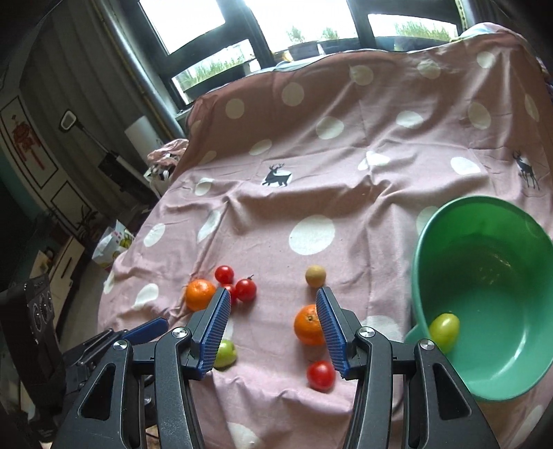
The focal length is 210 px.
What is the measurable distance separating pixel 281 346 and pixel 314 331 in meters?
0.056

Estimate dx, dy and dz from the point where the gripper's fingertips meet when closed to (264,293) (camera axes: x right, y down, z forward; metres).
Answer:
(-0.016, 0.038, 0.145)

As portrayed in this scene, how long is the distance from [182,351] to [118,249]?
110.4 centimetres

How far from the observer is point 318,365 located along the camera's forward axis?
17.3 centimetres

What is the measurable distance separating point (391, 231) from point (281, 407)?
225mm

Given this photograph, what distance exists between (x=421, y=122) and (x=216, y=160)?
1.905ft

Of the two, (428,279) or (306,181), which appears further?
(306,181)

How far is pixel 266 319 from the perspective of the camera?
0.815 ft

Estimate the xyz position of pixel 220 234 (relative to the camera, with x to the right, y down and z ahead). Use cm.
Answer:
(-9.4, -0.4, 35.5)

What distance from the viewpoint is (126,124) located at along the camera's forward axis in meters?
1.010

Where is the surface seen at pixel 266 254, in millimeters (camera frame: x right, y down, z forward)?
(-13, 26, 317)

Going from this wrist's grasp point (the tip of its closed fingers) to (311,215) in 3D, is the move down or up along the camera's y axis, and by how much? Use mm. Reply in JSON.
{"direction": "up", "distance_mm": 71}

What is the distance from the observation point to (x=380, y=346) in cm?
6.8

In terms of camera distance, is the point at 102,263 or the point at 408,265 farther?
the point at 102,263

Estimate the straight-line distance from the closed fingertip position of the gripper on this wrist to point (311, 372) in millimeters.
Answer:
105

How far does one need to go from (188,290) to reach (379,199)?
0.935 ft

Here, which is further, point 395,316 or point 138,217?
point 138,217

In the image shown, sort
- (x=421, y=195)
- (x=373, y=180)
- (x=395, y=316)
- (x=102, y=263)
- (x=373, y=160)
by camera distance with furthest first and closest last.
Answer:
(x=102, y=263) → (x=373, y=160) → (x=373, y=180) → (x=421, y=195) → (x=395, y=316)

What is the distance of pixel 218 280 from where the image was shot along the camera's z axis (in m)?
0.297

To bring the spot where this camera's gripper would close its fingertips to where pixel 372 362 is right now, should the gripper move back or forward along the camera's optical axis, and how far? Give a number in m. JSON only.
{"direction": "back", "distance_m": 0.070}

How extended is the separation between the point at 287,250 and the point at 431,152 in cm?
35.6

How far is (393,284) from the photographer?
0.188 m

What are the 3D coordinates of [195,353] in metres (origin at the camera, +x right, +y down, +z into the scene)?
(-0.030, 0.044, 0.068)

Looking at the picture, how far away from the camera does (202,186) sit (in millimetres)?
515

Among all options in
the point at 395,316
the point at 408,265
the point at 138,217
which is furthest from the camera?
the point at 138,217

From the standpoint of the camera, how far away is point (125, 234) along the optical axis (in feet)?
3.042

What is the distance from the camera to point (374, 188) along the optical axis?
281mm
